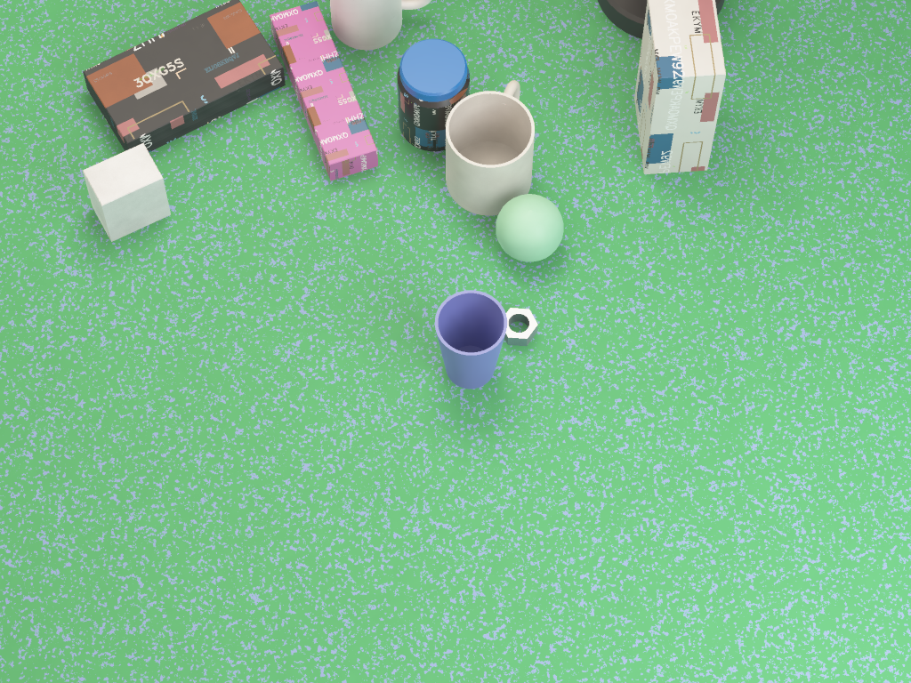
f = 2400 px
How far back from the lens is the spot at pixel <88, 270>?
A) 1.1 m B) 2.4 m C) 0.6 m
B
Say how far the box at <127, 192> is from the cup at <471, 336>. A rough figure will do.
0.4 m
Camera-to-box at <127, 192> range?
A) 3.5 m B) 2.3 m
B
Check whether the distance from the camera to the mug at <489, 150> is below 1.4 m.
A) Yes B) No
B
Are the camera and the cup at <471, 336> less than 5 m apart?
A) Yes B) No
A
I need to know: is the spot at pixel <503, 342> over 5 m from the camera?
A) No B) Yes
A
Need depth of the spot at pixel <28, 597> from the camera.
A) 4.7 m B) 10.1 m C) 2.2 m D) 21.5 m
C
